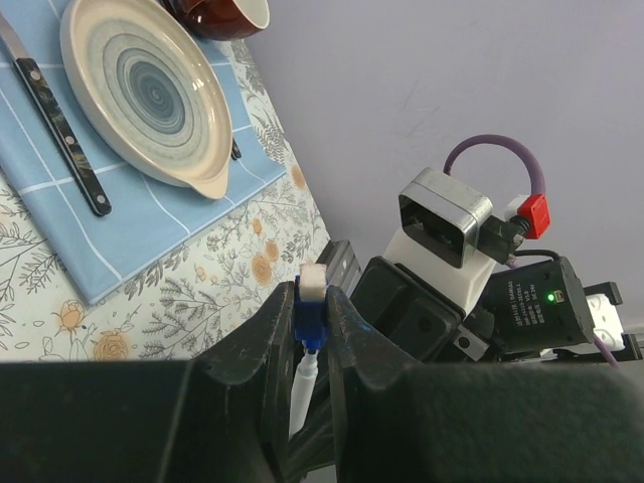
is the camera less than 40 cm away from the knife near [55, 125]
yes
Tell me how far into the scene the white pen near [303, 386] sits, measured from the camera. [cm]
17.0
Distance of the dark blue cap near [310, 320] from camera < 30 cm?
yes
